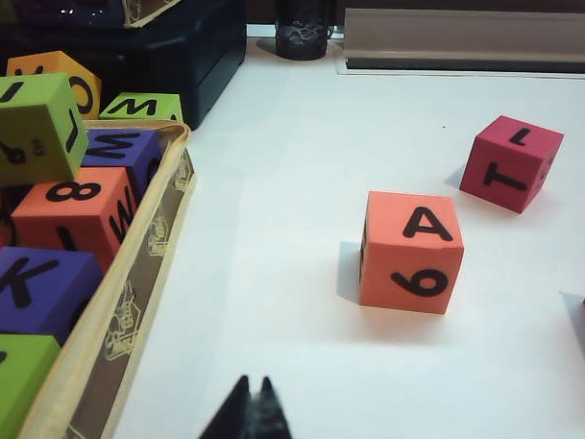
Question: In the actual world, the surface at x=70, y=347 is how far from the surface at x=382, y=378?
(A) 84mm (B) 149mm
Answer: B

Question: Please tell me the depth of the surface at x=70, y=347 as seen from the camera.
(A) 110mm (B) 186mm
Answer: B

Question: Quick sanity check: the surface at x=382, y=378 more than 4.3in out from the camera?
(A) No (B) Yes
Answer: B

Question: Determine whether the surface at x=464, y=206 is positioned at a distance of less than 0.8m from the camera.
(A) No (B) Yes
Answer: B

